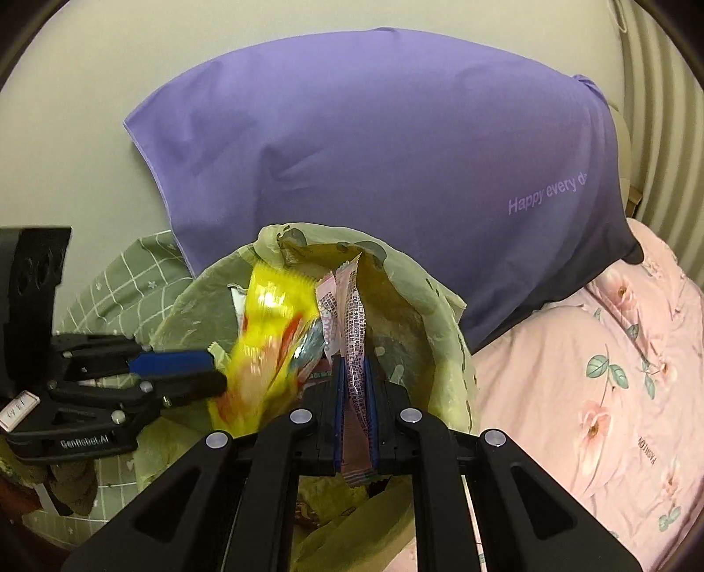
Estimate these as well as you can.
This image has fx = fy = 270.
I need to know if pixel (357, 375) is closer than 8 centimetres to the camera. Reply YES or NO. NO.
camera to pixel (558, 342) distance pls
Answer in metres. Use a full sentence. From the viewpoint of this photo, pixel (558, 342) is 0.389 metres away.
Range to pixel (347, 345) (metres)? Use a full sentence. The camera sees pixel (347, 345) at a depth of 0.117 metres.
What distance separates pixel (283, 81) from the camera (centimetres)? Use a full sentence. In camera coordinates, pixel (283, 81) has a depth of 20.4 centimetres.
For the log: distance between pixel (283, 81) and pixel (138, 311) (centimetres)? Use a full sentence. The real-world distance between pixel (283, 81) and pixel (138, 311) is approximately 34.1 centimetres.
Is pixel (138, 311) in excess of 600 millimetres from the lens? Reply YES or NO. NO.
